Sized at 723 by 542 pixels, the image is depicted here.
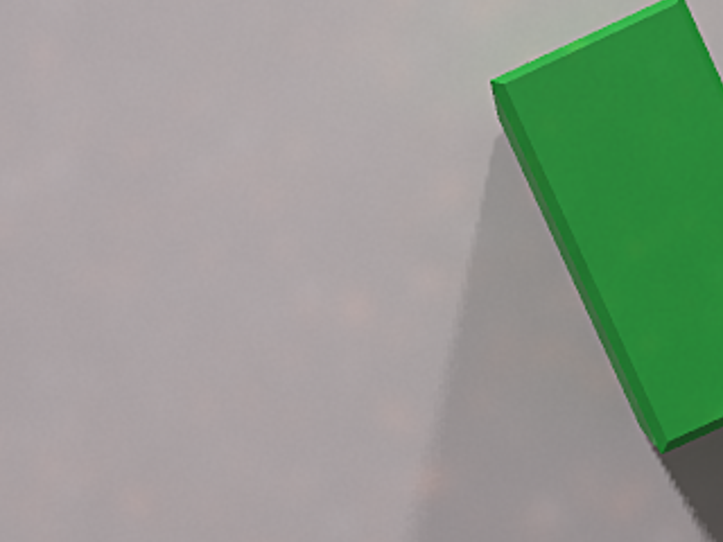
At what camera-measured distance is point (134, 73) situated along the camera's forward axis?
0.200 meters

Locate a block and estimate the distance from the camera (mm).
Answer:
(667, 224), 154 mm

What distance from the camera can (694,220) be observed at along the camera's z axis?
6.06 inches

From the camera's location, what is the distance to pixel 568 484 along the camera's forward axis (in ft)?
0.625

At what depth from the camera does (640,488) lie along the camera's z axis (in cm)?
18.9
